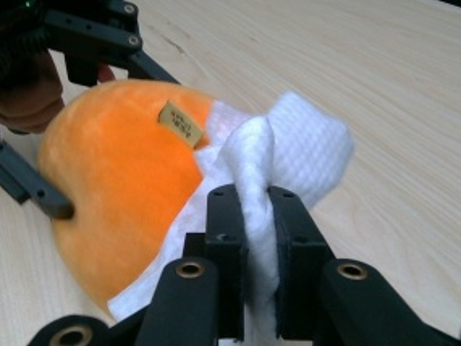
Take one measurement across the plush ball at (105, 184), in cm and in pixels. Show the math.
True size ≈ 9.3 cm
Opposite edges: (62, 257), (166, 83)
Size in the image = √((166 − 62)² + (257 − 83)²) = 203 px
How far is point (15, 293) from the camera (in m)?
0.211
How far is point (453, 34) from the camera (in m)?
0.398
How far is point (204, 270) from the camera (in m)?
0.066
